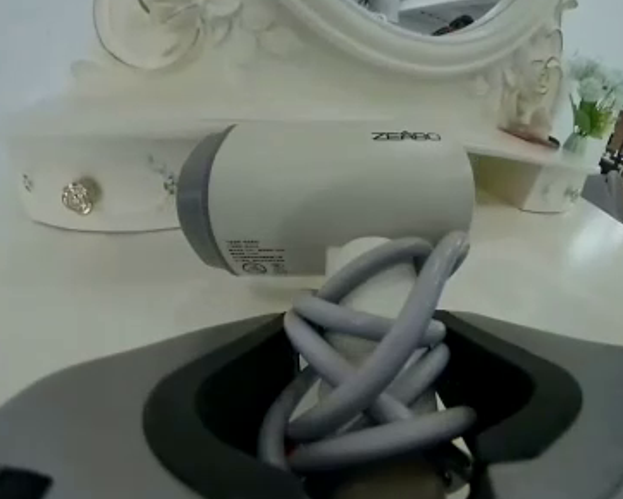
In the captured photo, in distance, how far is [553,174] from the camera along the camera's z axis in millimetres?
249

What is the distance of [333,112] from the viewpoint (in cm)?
26.2

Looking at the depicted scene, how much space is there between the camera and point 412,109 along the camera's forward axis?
0.275 m

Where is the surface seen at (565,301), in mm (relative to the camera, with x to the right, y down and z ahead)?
(225, 63, 174)

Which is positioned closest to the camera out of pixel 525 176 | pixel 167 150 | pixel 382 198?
pixel 382 198

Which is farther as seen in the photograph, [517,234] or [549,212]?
[549,212]

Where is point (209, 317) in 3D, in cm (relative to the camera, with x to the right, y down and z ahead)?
(-6.4, 4.4, 16.7)

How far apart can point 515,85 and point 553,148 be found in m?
0.123

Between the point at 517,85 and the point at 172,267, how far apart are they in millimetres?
487

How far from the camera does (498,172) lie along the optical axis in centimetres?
30.5

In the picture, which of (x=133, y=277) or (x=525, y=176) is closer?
(x=133, y=277)

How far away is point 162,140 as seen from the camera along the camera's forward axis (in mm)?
161

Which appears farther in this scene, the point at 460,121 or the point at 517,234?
the point at 460,121

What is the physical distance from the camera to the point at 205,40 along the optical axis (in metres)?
0.199

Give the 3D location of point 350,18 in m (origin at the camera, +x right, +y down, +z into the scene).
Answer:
(0.029, -0.226, 0.191)

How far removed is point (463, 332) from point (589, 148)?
60.3 centimetres

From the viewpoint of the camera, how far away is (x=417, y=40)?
211 millimetres

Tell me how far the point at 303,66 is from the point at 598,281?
40.8 centimetres

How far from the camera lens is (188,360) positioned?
6.6 centimetres

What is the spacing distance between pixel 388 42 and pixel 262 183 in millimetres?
246

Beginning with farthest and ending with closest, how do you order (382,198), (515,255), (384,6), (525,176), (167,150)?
(384,6), (525,176), (515,255), (167,150), (382,198)

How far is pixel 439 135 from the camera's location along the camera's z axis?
8.6 cm

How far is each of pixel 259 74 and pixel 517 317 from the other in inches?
12.86
